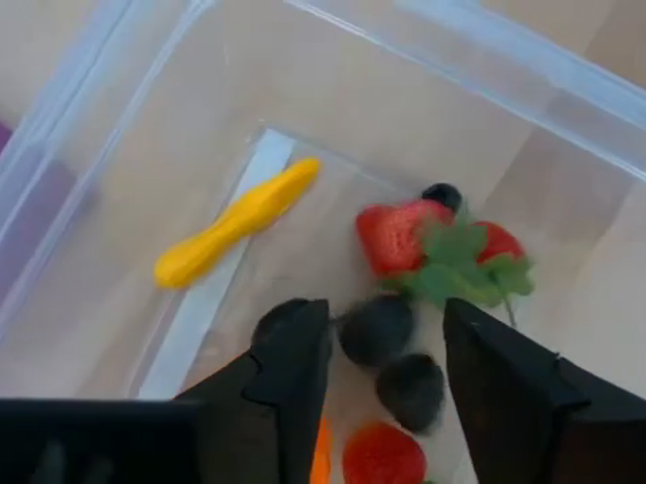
Pixel (144, 131) is how far from the camera? Tell me briefly.
=> The camera is 0.157 m from pixel (144, 131).
Camera distance of pixel (374, 405)? Tell me briefly.
=> Approximately 0.141 m.
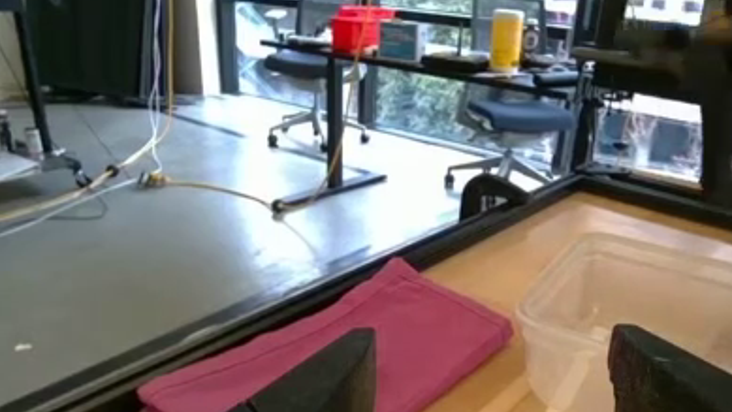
Pixel (373, 31) is how far from the camera? Tell me briefly.
=> The camera is 2.696 m from pixel (373, 31).
Camera distance of pixel (23, 382)? Tell me briefly.
=> Approximately 1.856 m.
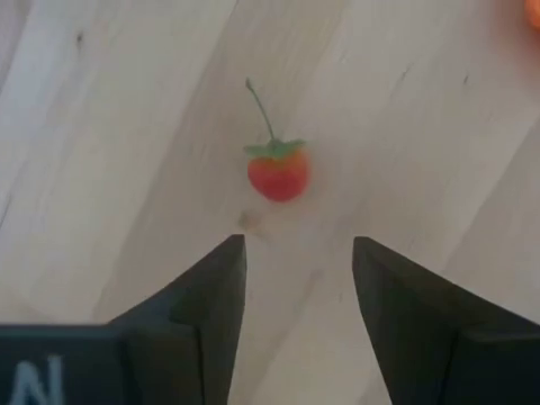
Pixel (262, 206) is how far from the camera? Tell me briefly.
=> The camera is 0.174 m from pixel (262, 206).
Camera distance of pixel (314, 140)? Tell me briefly.
=> Approximately 0.168 m.
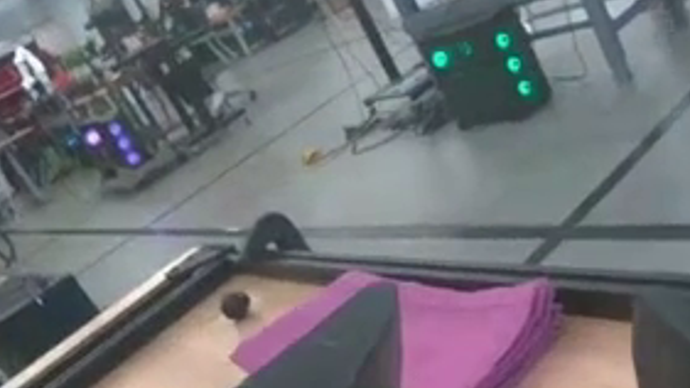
Pixel (411, 197) is how far from the camera? Tell me briefly.
=> The camera is 3.397 m from pixel (411, 197).
Camera distance of pixel (128, 131)? Tell me briefly.
=> Approximately 5.036 m.
